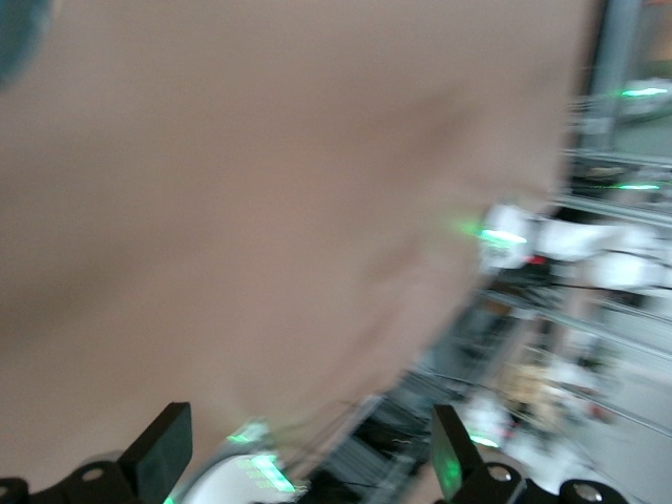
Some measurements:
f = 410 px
farther from camera: the surface at (78,424) or the cup seen at (19,36)? Answer in JSON.
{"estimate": "surface at (78,424)"}
depth of the surface at (317,390)
(in cm) Answer in JSON.
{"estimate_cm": 80.1}
Kindly provide the distance between the cup seen at (19,36) and the surface at (78,424). (in cm) Answer in JSON.
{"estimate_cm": 39.3}
Which is farther away in this picture, the surface at (622,229) or the surface at (183,139)? Answer in JSON.
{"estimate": "surface at (622,229)"}
How big is the depth gap between the surface at (476,218) and the surface at (244,123), in cm? Answer in JSON.
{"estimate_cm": 66.3}
Guess how far the surface at (520,251) is from the lens. (in cm) Answer in JSON.
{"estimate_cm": 122.7}
The surface at (244,123) from the surface at (520,251), distance, in cm? Answer in JSON.
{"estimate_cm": 99.0}
what's the real distance the surface at (317,390) to the surface at (183,139)
(in cm) Answer in JSON.
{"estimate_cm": 54.0}
